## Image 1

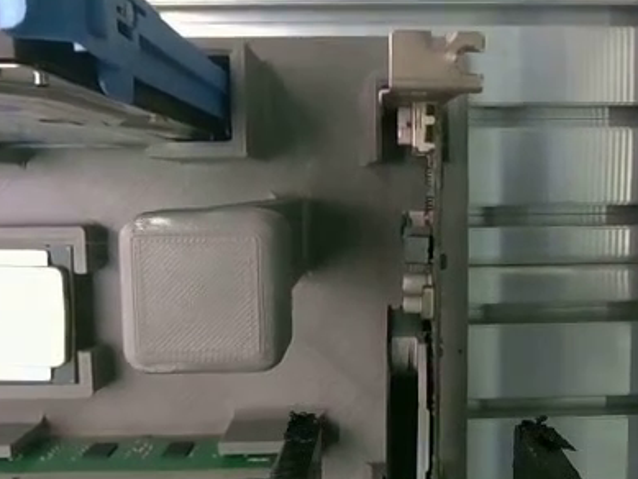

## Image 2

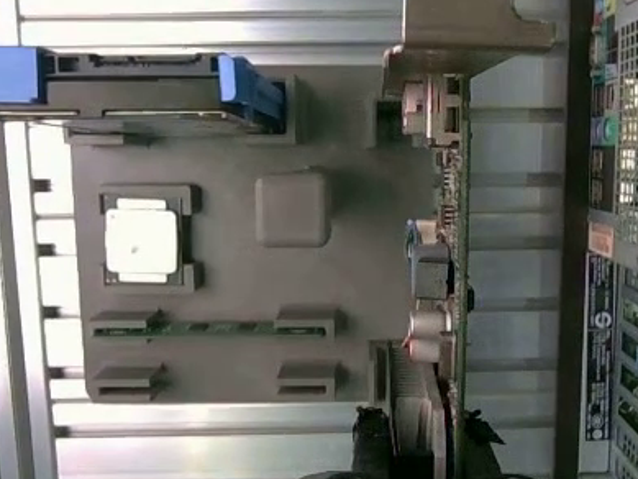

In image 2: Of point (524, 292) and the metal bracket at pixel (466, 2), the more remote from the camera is point (524, 292).
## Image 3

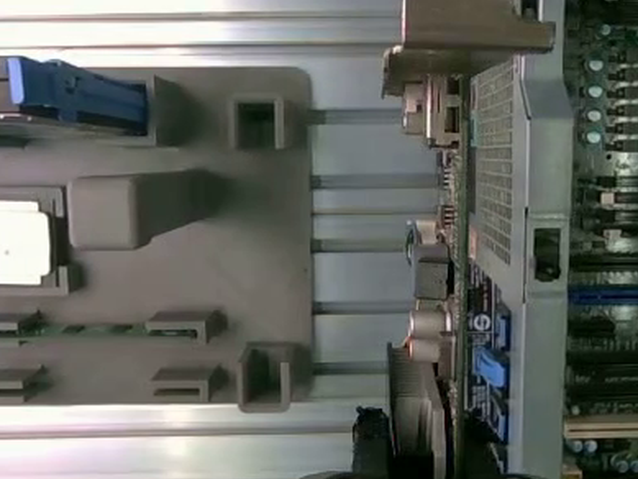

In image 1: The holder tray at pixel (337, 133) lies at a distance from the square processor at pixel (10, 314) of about 13.8 centimeters.
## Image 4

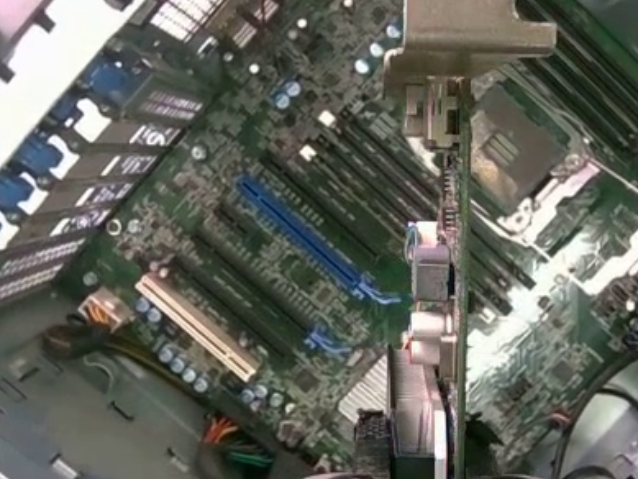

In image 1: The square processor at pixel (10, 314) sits 24.9 centimeters from the camera.
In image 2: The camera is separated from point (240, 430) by 42.6 centimeters.
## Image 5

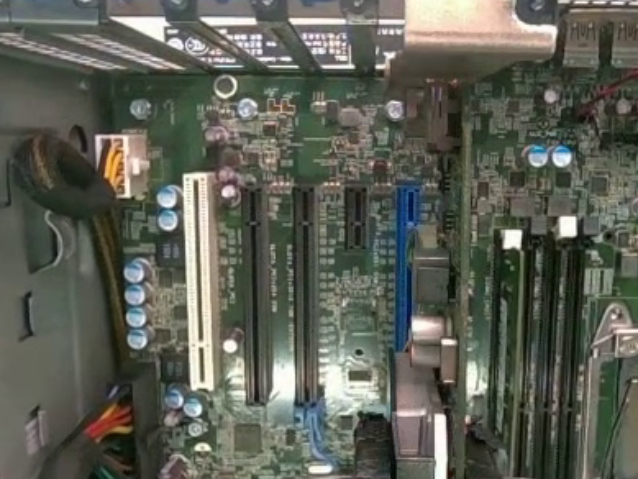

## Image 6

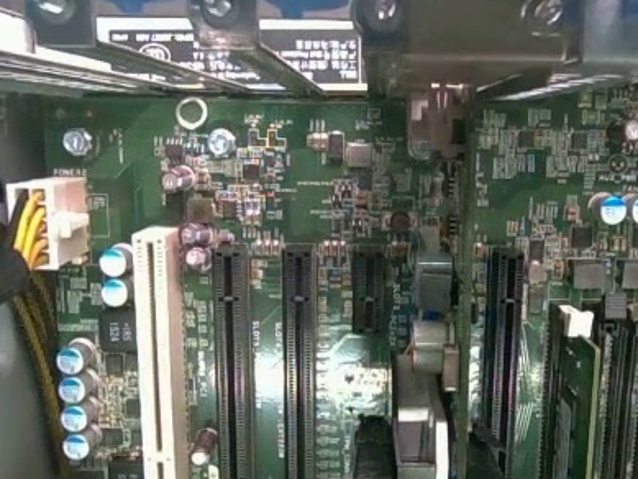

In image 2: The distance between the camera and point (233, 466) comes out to 42.9 centimeters.
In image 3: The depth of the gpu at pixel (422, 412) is 13.8 centimeters.
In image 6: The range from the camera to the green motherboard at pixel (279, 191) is 19.3 centimeters.
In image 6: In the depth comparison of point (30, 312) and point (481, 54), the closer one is point (481, 54).
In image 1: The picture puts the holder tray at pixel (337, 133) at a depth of 25.0 centimeters.
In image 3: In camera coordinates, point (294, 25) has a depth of 39.1 centimeters.
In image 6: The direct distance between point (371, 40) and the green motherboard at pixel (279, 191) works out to 11.3 centimeters.
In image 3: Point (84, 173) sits 40.6 centimeters from the camera.
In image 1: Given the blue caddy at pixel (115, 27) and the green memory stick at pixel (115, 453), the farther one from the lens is the green memory stick.
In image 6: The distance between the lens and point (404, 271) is 19.3 centimeters.
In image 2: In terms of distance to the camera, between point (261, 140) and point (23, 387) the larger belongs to point (23, 387).
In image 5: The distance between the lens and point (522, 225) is 25.5 centimeters.
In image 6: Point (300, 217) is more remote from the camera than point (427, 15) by 11.4 centimeters.
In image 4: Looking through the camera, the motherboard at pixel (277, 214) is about 37.9 centimeters away.
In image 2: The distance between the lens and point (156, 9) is 39.9 centimeters.
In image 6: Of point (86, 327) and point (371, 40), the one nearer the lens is point (371, 40).
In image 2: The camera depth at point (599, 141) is 35.2 centimeters.
